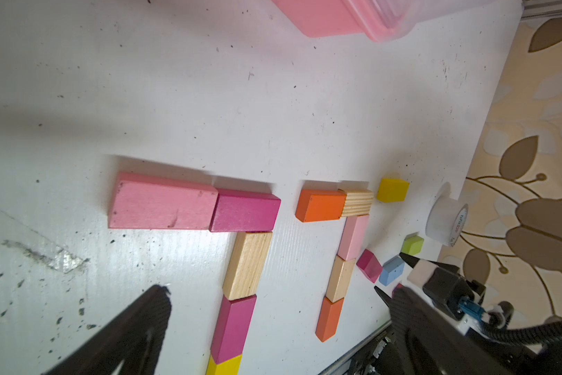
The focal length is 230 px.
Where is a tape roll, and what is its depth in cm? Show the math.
Location: (444, 219)
Edges: (438, 241), (454, 200)
Apparent span = sqrt((454 - 438)**2 + (241 - 200)**2) = 44 px
Real span ~ 8.9 cm
Depth = focal length * real span / apparent span = 230 * 8.9 / 44 = 46.5 cm
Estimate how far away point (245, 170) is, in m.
0.193
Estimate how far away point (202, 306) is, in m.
0.203
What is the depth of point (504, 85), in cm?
59.7
